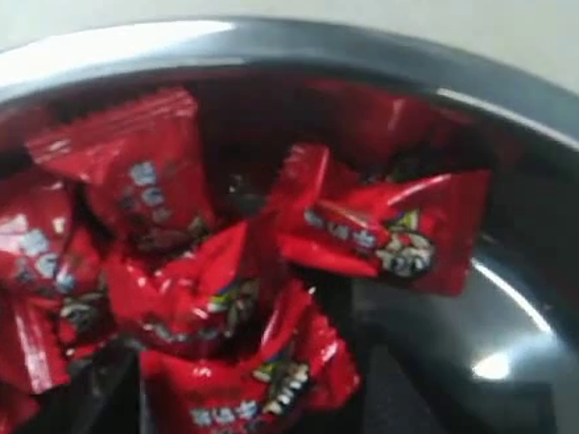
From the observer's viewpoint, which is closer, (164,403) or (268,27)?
(268,27)

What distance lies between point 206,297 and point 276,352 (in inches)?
0.72

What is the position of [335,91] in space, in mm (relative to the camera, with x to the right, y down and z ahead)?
(7, -20, 105)

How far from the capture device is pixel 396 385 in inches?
3.98

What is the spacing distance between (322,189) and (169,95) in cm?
3.1

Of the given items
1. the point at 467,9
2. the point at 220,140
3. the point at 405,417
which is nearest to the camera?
the point at 405,417

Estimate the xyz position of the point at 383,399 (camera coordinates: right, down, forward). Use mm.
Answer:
(15, 29, 106)

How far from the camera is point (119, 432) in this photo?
0.100 metres

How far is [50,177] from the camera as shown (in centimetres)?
11.8

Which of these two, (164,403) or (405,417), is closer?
(405,417)

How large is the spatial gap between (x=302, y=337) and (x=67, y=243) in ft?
0.155

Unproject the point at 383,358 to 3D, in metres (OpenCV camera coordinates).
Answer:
(0.016, 0.024, 0.111)

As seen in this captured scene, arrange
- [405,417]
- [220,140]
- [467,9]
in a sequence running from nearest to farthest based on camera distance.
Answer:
1. [405,417]
2. [220,140]
3. [467,9]

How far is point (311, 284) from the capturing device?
0.132 meters

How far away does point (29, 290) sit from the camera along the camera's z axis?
0.117 m

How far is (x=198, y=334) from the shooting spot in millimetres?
112

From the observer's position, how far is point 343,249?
0.392 feet

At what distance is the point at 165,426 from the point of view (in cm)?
12.4

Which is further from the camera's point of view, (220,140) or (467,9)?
(467,9)

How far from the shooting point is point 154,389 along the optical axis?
4.81 inches

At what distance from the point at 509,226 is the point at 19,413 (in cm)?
9.9

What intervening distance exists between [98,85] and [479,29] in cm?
8.2

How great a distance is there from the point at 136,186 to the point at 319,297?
0.045m
